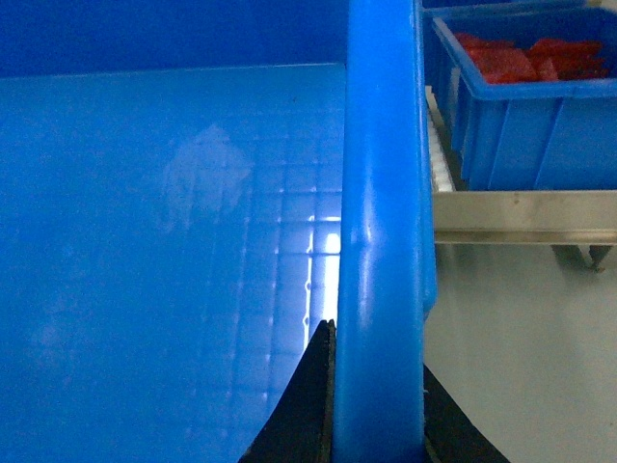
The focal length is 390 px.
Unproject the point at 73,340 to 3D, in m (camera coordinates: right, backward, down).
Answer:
(-0.153, -0.243, 0.064)

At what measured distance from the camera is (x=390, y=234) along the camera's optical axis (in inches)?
2.98

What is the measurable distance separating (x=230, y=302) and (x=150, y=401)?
2.84 inches

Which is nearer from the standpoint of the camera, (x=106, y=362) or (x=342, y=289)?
(x=342, y=289)

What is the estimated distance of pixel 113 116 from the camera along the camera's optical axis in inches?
11.79

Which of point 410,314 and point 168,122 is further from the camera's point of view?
point 168,122

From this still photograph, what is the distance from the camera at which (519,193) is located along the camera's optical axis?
602mm

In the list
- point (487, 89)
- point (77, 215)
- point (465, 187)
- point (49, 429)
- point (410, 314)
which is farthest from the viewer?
point (465, 187)

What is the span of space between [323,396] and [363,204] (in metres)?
0.038

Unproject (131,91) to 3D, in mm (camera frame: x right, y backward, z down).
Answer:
(-146, -306, -118)

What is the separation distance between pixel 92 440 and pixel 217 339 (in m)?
0.088

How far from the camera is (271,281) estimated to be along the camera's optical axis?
24.0 centimetres

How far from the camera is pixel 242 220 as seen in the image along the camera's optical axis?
0.258m

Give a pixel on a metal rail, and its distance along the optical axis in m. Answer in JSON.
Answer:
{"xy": [525, 217], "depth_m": 0.617}

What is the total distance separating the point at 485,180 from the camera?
60.4 centimetres

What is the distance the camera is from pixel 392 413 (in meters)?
0.066

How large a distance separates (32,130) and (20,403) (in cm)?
20.5

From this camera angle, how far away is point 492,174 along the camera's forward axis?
593 mm
